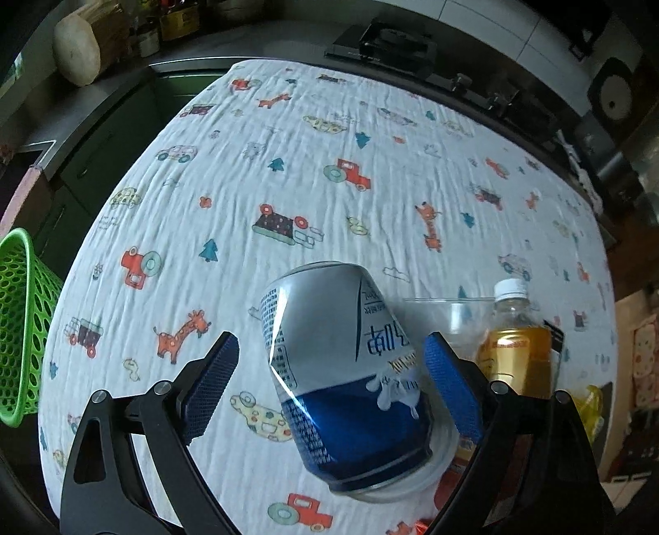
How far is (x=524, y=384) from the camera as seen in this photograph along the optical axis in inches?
4.25

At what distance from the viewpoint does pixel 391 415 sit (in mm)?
90

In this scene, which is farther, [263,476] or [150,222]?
[150,222]

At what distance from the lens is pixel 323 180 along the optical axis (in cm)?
22.1

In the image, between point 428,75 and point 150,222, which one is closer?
point 150,222

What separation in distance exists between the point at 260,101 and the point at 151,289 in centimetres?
25.5

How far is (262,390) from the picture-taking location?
0.147 m

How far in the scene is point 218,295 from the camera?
16.7cm

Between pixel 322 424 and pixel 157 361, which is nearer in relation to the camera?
pixel 322 424

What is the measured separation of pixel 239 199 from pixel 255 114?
133 millimetres

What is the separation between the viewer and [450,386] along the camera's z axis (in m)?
0.083

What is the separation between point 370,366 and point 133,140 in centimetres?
70.7

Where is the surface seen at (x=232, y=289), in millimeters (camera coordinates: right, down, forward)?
(-70, 17, 171)

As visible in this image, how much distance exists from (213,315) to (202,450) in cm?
9.9

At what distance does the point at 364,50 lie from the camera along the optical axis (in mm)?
433

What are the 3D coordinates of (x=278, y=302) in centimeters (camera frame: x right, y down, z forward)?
(-2.5, 1.7, 11.4)

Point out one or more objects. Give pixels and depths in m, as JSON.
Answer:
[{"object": "blue-and-silver drink can", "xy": [350, 371], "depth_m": 0.106}]

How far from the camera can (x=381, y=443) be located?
0.081m
